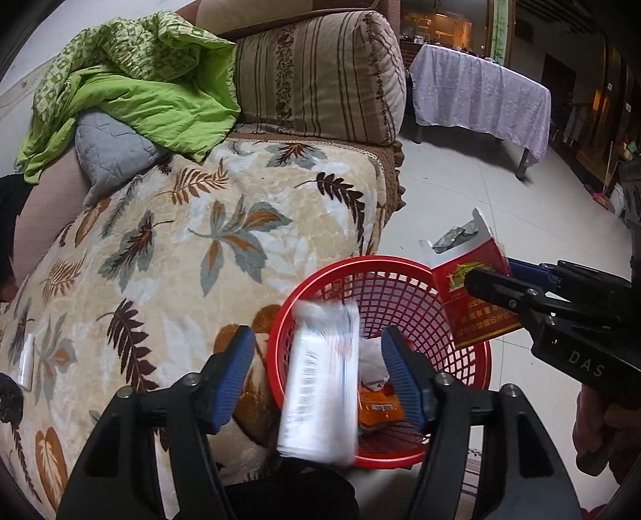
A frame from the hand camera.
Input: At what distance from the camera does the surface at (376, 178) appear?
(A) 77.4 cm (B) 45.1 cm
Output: (B)
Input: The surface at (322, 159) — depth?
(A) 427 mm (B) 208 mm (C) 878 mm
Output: (A)
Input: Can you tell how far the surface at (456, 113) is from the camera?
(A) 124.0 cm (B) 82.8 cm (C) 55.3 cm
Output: (A)
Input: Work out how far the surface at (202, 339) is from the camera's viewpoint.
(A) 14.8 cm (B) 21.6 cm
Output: (B)
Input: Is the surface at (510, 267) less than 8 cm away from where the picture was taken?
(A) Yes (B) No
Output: (B)
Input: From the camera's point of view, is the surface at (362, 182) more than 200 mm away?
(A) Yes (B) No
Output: (A)
